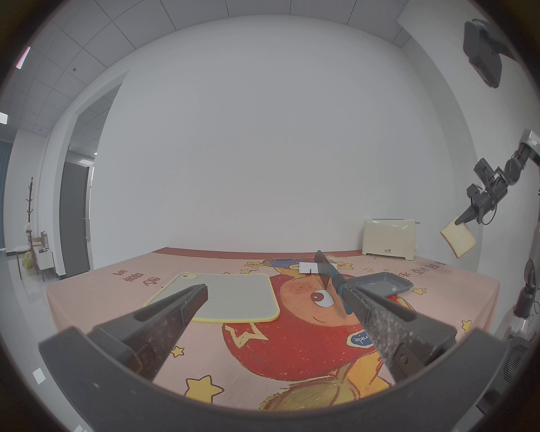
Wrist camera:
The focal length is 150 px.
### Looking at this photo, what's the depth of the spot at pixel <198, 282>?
12.8 inches

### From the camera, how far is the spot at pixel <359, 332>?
6.2 inches

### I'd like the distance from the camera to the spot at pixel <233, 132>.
24.9 inches

